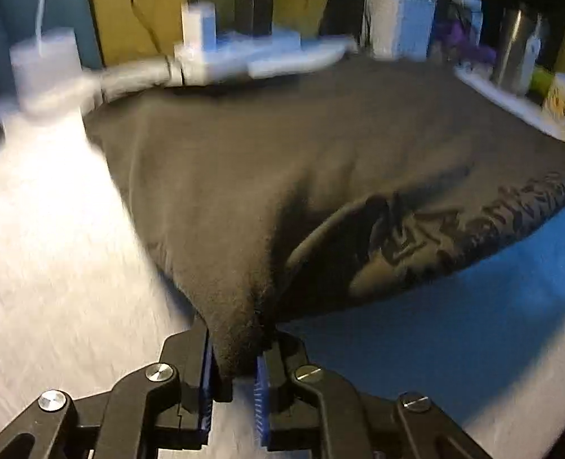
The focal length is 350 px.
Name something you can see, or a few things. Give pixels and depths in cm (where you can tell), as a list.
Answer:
- white textured bedspread [39,241]: 19.8 cm
- printed lettering [462,229]
- dark brown T-shirt [293,184]

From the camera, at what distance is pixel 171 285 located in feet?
0.64

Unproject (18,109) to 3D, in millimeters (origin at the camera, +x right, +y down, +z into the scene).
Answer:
(-317, -148, 316)

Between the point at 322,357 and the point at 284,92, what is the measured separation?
0.26m

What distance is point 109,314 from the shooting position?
0.17m

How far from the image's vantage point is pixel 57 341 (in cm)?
15.6

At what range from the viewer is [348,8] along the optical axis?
50.5cm

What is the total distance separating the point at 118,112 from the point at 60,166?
0.07 meters

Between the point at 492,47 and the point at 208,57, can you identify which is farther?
the point at 492,47

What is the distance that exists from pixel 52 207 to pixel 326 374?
237 mm

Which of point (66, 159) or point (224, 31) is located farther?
point (224, 31)

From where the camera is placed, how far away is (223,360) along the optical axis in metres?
0.09

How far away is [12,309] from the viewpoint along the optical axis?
0.525ft

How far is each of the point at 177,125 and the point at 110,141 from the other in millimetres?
63

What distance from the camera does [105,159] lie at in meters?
0.25

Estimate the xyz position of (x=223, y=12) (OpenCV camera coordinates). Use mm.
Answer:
(-75, -309, 422)

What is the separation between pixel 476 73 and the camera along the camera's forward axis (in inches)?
20.33

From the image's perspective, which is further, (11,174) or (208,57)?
(208,57)
